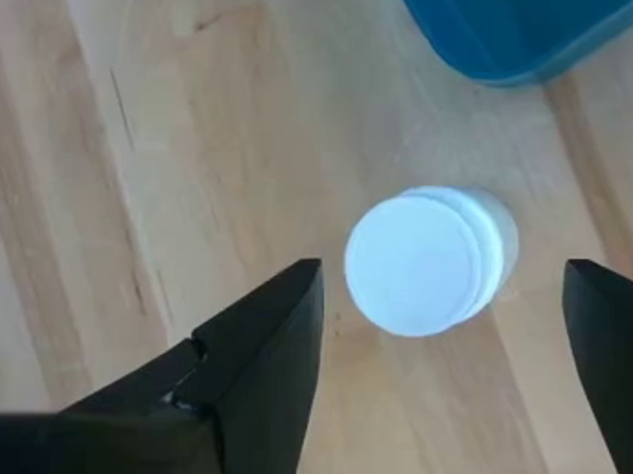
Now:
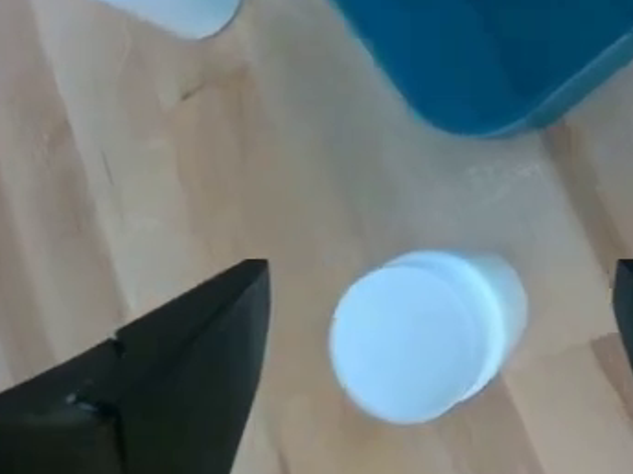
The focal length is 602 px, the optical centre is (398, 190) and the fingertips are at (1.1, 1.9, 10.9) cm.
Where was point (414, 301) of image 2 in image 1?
[422, 234]
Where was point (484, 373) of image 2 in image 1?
[477, 303]
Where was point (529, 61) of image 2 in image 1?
[539, 15]
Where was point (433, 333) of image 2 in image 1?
[439, 260]
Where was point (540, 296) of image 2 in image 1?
[530, 235]
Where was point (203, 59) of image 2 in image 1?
out of view
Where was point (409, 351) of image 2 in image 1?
[416, 275]
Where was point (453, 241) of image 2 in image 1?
[456, 179]
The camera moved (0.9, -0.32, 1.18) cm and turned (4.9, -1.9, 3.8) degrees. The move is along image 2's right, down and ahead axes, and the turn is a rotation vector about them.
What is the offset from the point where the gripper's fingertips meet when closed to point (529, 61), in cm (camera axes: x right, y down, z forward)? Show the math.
Same point in image 1: (539, 15)
Lens distortion: small
Without the rotation = (539, 15) rotated by (-4.9, 1.9, -3.8) degrees = (547, 59)
Parallax in x = 547 - 529 = 18 px
Pixels from centre = 547 - 398 = 149 px
Depth = (focal length * move right - pixels from centre * move ahead) / parallax = (602 * 0.9 - 149 * 1.18) / 18 = (541.8 - 175.82) / 18 = 365.98 / 18 = 20.3 cm
Right of the camera = (x - centre x) * depth / focal length = (529 - 398) * 20.3 / 602 = 4.4 cm
Down from the camera = (y - centre y) * depth / focal length = (61 - 190) * 20.3 / 602 = -4.4 cm
From the fingertips = (right, down, depth) - fingertips = (4.4, -4.4, 20.3) - (1.1, 1.9, 10.9) = (3.3, -6.3, 9.4) cm
Between the fingers? no
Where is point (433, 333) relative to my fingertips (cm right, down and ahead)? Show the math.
Same point in image 1: (439, 260)
Lens distortion: small
Without the rotation = (439, 260) rotated by (-4.9, 1.9, -3.8) degrees = (466, 309)
Parallax in x = 466 - 433 = 33 px
Pixels from centre = 466 - 398 = 68 px
Depth = (focal length * move right - pixels from centre * move ahead) / parallax = (602 * 0.9 - 68 * 1.18) / 33 = (541.8 - 80.24) / 33 = 461.56 / 33 = 14.0 cm
Right of the camera = (x - centre x) * depth / focal length = (433 - 398) * 14.0 / 602 = 0.8 cm
Down from the camera = (y - centre y) * depth / focal length = (333 - 190) * 14.0 / 602 = 3.3 cm
From the fingertips = (right, down, depth) - fingertips = (0.8, 3.3, 14.0) - (1.1, 1.9, 10.9) = (-0.3, 1.4, 3.1) cm
Between the fingers? no
